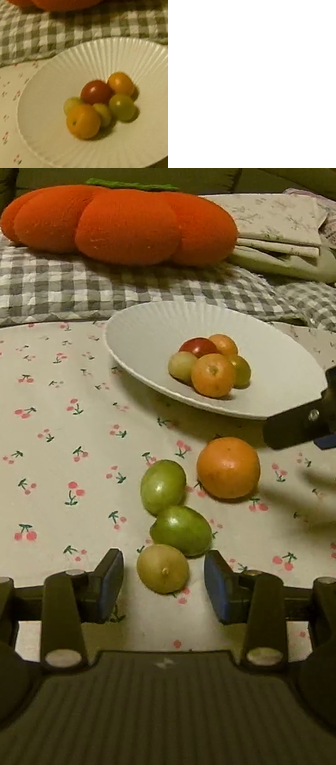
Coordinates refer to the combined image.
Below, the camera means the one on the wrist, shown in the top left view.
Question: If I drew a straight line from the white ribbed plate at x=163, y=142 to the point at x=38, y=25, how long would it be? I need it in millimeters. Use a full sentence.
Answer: The distance separating the white ribbed plate at x=163, y=142 and the point at x=38, y=25 is roughly 303 mm.

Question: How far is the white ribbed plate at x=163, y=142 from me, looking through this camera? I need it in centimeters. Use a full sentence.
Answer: The white ribbed plate at x=163, y=142 has a depth from the camera of 19.6 cm.

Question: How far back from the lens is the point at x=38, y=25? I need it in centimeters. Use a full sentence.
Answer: The z-distance from the camera to the point at x=38, y=25 is 40.1 cm.

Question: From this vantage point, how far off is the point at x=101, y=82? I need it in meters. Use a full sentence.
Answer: Relative to the camera, the point at x=101, y=82 sits at a depth of 0.270 m.

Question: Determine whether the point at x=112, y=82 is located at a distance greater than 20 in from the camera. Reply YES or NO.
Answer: NO

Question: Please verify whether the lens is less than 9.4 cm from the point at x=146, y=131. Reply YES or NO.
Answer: NO

